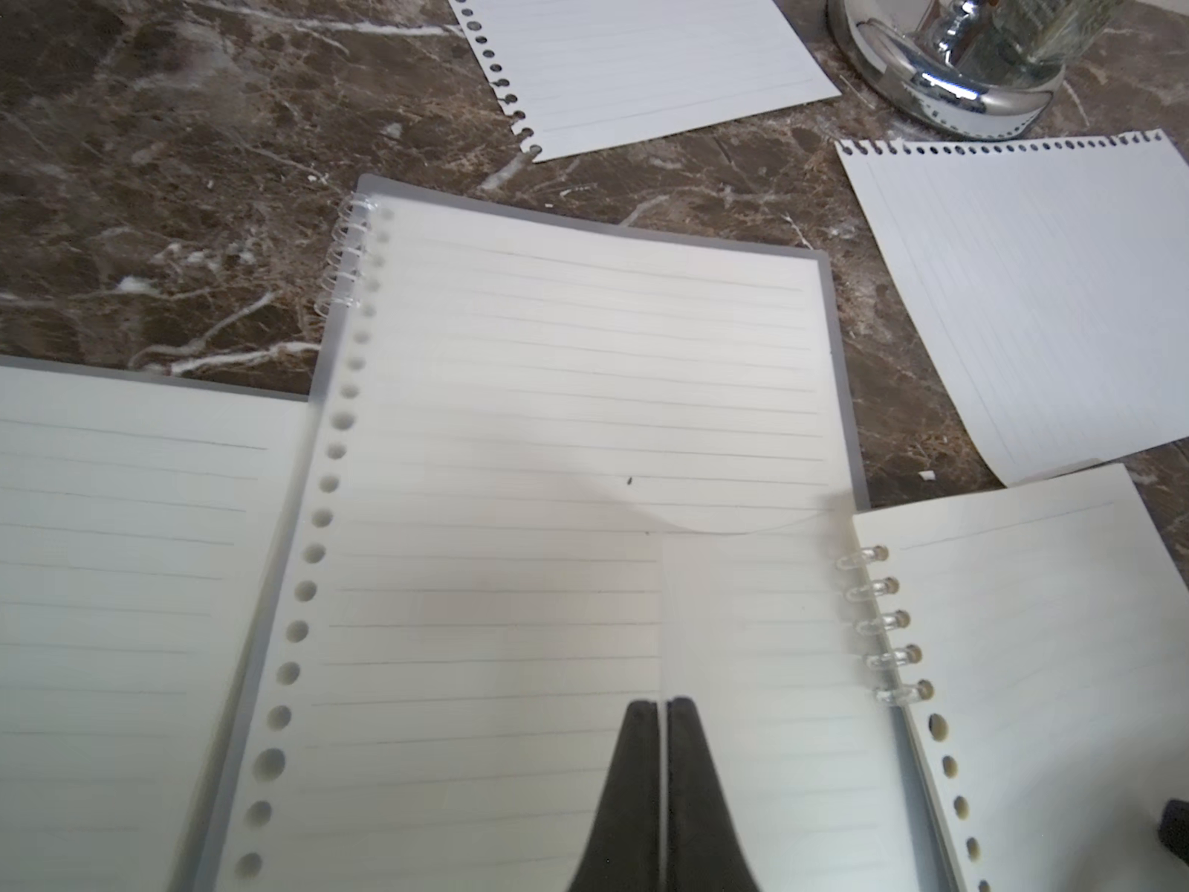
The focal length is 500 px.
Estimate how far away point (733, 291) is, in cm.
20.4
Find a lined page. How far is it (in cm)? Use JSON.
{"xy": [605, 72], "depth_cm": 24.3}
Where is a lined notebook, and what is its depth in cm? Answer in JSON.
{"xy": [1086, 716], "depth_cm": 17.0}
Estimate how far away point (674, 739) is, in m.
0.08
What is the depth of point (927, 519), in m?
0.18
